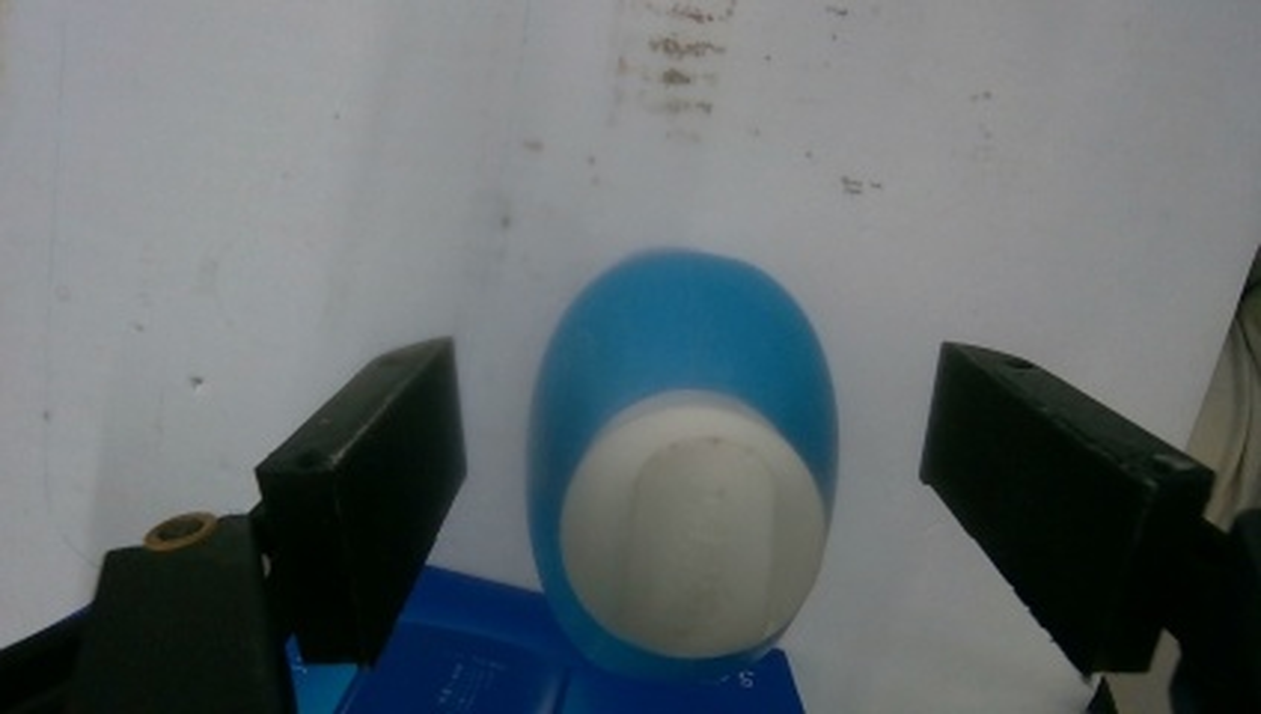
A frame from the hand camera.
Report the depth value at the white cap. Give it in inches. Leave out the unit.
3
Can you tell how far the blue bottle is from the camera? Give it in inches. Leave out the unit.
3
